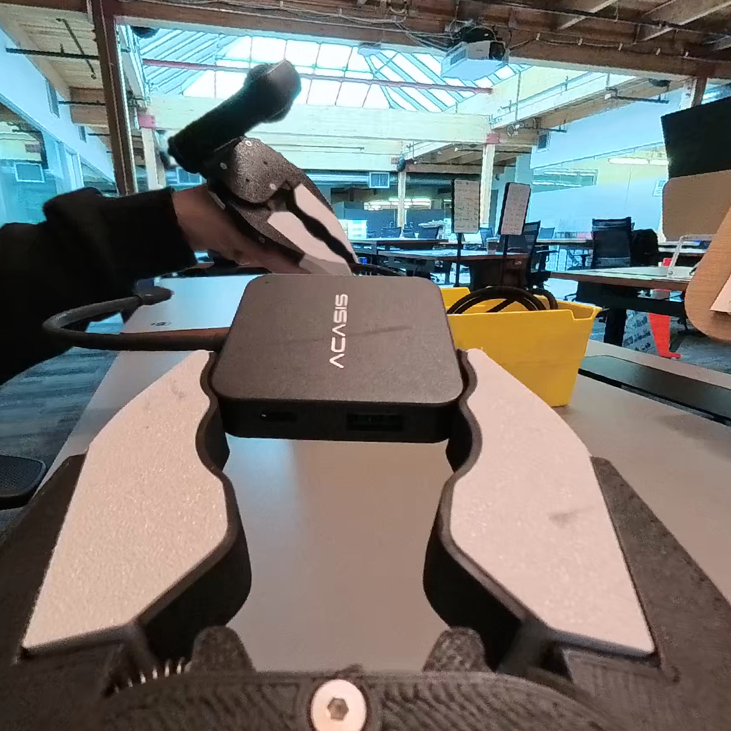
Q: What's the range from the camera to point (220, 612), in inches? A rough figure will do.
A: 3 in
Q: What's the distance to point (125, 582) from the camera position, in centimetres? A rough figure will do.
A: 6 cm
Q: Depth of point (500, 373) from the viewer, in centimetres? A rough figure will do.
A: 12 cm
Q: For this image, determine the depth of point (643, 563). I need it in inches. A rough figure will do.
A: 3 in
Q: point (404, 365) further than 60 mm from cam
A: yep
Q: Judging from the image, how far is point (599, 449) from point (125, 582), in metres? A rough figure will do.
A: 0.41 m
